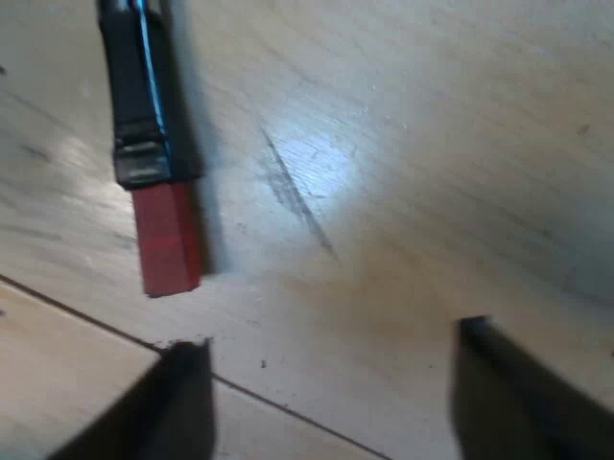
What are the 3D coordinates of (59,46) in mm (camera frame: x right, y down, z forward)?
(-115, -88, 267)

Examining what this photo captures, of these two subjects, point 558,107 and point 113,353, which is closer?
point 558,107

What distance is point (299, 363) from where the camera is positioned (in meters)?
0.271

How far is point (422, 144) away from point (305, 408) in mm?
132

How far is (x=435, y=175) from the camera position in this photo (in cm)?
25.3

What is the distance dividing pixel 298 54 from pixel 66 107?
0.359 feet

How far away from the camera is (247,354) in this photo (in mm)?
273

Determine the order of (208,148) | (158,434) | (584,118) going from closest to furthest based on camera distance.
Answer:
(158,434) → (584,118) → (208,148)

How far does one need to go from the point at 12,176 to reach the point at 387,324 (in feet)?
0.614

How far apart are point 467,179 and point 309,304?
89 mm

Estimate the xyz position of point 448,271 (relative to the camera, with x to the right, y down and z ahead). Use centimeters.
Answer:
(5.8, 1.3, 25.7)

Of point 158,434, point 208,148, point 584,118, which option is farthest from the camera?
point 208,148

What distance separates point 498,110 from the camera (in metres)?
0.246

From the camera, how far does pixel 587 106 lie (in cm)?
24.1

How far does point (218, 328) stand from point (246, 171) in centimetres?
7.4

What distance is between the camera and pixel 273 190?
262 mm

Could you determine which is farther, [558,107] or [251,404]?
[251,404]

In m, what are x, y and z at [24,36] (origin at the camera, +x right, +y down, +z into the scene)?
(-0.133, -0.093, 0.269)

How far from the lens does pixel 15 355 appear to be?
288 millimetres

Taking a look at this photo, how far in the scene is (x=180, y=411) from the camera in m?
0.099

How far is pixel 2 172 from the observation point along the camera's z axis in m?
0.278

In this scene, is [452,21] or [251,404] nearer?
[452,21]

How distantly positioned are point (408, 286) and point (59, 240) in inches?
6.44
